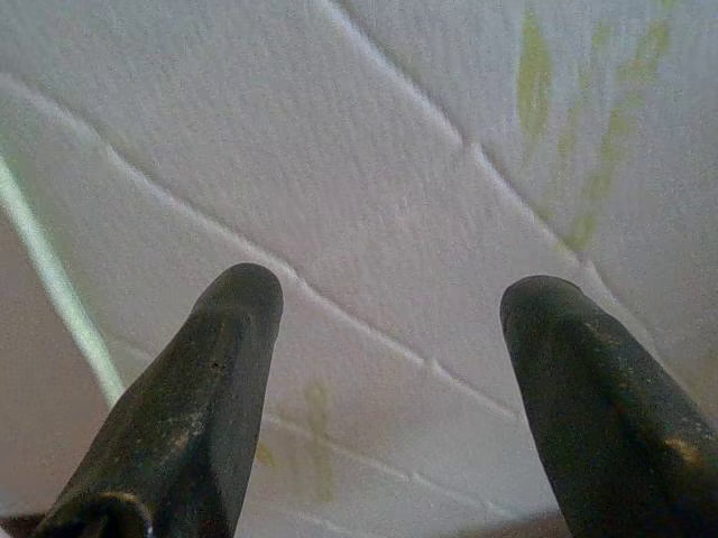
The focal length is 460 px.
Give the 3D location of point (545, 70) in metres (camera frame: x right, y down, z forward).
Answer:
(0.075, -0.081, 0.178)

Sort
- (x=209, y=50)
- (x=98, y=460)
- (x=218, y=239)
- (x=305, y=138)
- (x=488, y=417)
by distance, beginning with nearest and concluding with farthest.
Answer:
(x=98, y=460) → (x=209, y=50) → (x=305, y=138) → (x=218, y=239) → (x=488, y=417)

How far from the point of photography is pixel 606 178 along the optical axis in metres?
0.214

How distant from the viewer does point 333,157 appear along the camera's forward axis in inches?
7.59

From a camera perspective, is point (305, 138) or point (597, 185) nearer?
point (305, 138)

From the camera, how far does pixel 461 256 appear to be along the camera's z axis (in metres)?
0.235

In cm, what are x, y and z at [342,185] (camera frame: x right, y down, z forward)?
(-0.7, -3.8, 20.1)

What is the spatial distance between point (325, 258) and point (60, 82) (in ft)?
0.422

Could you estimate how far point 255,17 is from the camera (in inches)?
6.13

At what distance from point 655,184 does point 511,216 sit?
0.073 m

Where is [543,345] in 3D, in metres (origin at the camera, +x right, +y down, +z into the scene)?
(0.033, 0.013, 0.081)

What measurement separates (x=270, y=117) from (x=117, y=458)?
150 mm

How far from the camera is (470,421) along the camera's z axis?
34.2 cm

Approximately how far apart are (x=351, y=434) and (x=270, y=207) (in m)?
0.203

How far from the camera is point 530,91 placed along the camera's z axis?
18.3 centimetres

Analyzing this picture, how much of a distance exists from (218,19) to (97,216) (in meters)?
0.104

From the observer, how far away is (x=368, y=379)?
11.67 inches

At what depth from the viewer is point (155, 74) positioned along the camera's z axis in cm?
16.5

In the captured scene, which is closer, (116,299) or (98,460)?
(98,460)

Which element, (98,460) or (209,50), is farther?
(209,50)

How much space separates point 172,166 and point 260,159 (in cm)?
3.7

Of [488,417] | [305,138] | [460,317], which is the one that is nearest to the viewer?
[305,138]

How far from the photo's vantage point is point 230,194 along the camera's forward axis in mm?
199
